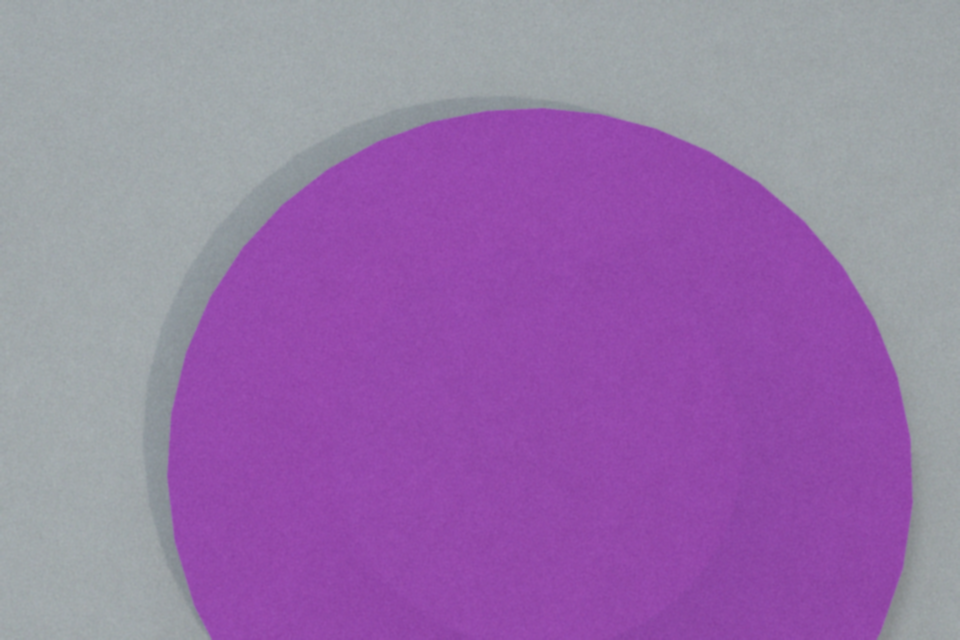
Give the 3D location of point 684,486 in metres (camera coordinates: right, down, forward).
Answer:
(0.059, 0.048, 0.276)

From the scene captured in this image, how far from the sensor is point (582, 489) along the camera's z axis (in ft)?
0.904

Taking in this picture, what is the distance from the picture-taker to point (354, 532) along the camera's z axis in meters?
0.272

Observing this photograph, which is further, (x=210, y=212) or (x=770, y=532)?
(x=210, y=212)

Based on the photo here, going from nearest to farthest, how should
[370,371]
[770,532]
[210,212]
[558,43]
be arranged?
[770,532]
[370,371]
[210,212]
[558,43]

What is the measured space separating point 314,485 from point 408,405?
36 mm

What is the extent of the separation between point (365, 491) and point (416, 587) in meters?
0.031

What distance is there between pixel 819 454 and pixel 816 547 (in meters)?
0.026

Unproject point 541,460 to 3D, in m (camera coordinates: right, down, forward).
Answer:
(0.018, 0.041, 0.279)

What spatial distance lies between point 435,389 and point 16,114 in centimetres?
17.4

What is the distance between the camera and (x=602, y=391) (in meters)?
0.286

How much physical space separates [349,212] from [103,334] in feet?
0.279

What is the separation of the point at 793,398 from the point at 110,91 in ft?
0.803

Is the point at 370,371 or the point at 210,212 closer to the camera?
the point at 370,371

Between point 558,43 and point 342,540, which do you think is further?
point 558,43

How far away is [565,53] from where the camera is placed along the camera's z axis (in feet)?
1.091

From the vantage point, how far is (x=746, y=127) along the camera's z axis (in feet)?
1.056

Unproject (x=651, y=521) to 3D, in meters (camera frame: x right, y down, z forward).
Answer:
(0.049, 0.057, 0.272)

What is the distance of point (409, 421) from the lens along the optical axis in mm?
283

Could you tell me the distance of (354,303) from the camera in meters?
0.293

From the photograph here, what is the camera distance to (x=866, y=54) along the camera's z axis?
33.2 cm

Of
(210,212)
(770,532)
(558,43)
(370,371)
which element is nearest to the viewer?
(770,532)

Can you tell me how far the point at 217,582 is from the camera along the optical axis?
10.16 inches
